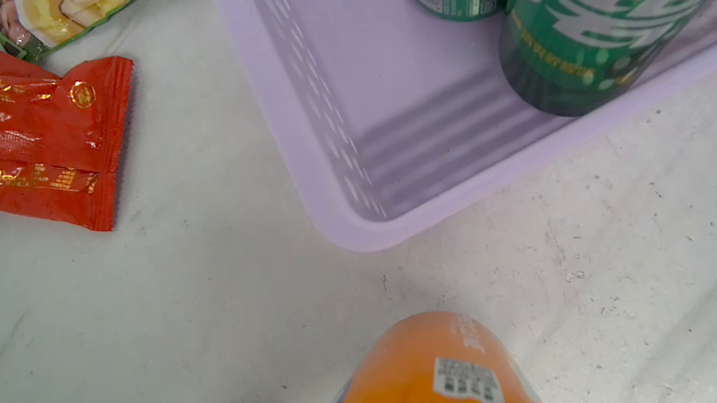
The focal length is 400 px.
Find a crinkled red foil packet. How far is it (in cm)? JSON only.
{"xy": [28, 130], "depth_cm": 19.1}
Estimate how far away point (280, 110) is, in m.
0.12
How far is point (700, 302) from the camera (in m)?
0.18
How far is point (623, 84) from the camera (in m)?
0.15
